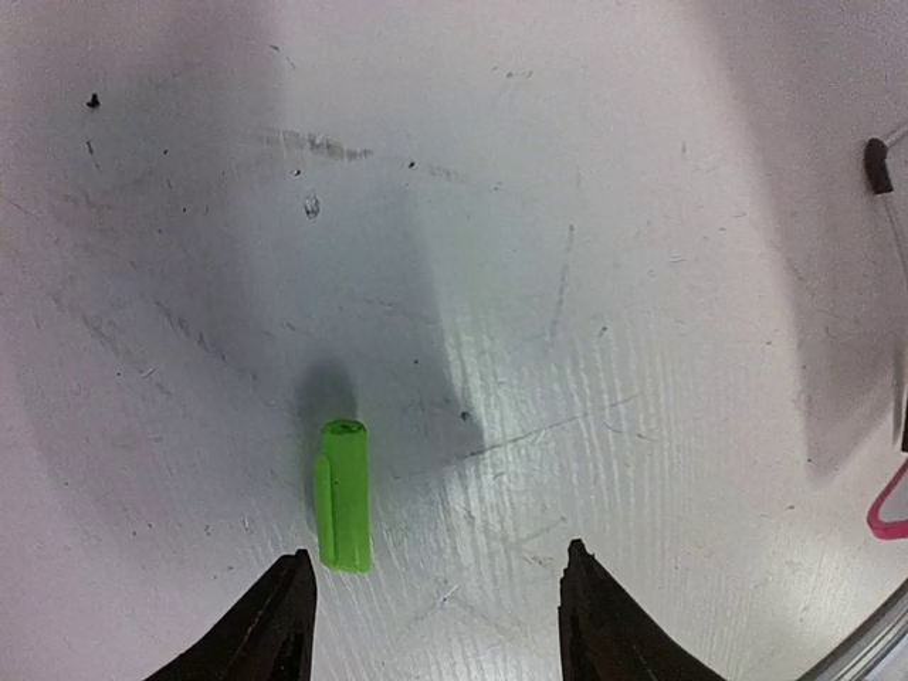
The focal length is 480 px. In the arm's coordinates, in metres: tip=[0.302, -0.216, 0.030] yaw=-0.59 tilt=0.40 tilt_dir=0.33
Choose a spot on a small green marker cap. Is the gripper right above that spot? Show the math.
Small green marker cap: pixel (342, 464)
Where the gripper would land: (413, 505)
Gap right in the image ≈ -0.019 m
Gap up in the image ≈ 0.018 m
Image right, in the arm's axes = (cos(yaw), sin(yaw)) = (cos(-0.59), sin(-0.59)) = (0.831, -0.556)
Image up, in the arm's axes = (-sin(yaw), cos(yaw)) = (0.556, 0.831)
Move = gap right × image right + gap up × image up = -0.019 × (0.831, -0.556) + 0.018 × (0.556, 0.831) = (-0.006, 0.026) m
Goal = tip + move = (0.302, -0.216) + (-0.006, 0.026) = (0.296, -0.190) m
Length of the move = √((-0.006)² + 0.026²) = 0.027 m
Lined up (within 0.02 m)? 0.027 ≥ 0.02, so no
